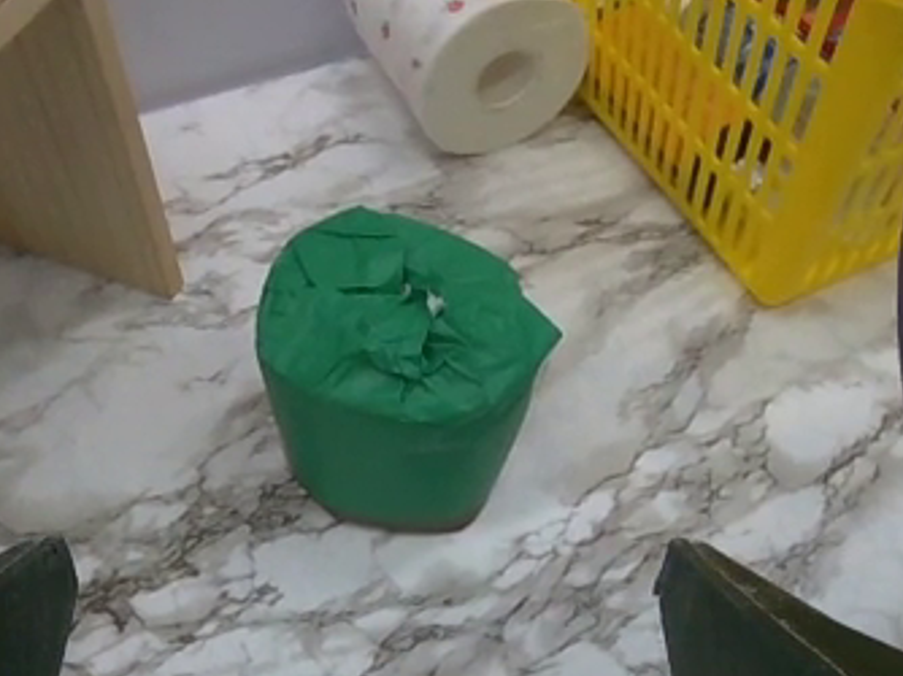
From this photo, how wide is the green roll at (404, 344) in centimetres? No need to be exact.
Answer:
About 12 cm
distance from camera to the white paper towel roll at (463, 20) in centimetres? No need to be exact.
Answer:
About 57 cm
